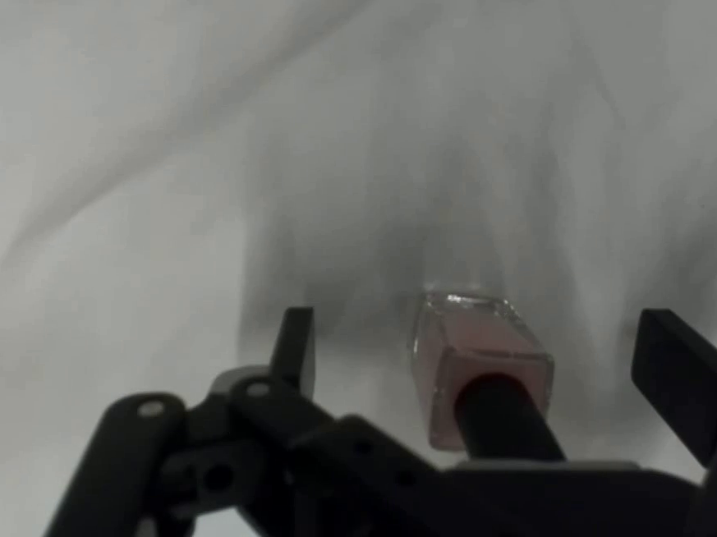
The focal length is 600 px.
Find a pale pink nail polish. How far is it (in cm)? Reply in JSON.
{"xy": [471, 341], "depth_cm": 14.9}
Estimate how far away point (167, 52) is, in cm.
16.0
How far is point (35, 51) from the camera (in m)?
0.16
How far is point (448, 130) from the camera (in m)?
0.17
